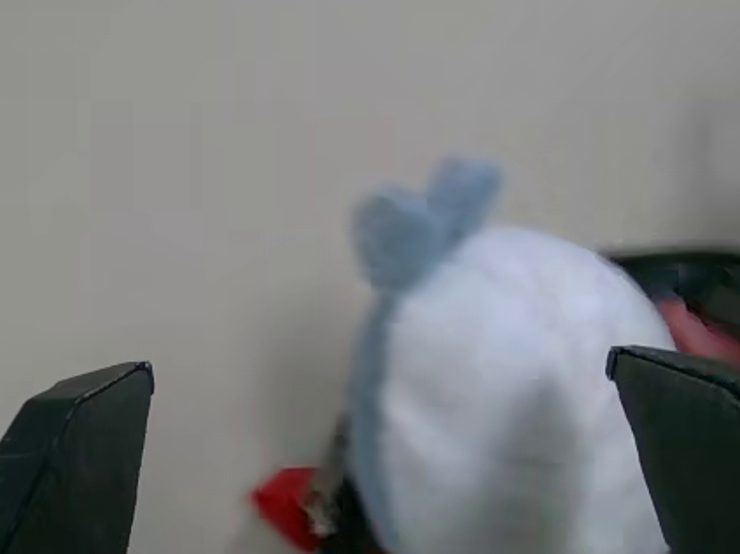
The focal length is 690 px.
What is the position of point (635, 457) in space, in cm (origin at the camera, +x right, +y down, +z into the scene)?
(4.4, 3.0, 11.7)

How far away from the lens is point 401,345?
0.395ft

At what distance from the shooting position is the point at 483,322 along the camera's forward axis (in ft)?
0.387

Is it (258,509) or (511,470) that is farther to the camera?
(258,509)

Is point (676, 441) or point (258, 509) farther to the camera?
point (258, 509)

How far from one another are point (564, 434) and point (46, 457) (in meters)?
0.080

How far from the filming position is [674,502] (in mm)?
90

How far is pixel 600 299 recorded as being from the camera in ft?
0.404

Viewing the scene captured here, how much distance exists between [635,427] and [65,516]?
77mm

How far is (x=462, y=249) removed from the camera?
12.7 cm

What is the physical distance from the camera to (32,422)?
2.80 inches

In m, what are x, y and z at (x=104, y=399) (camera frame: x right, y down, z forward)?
(-0.032, 0.015, 0.081)

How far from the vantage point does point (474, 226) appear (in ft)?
0.423

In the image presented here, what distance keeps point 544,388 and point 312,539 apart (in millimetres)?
103

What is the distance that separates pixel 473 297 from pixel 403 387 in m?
0.020

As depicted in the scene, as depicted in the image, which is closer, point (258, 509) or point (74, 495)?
point (74, 495)

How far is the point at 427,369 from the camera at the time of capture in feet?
0.390

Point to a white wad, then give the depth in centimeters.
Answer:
(501, 427), 11.6 centimeters
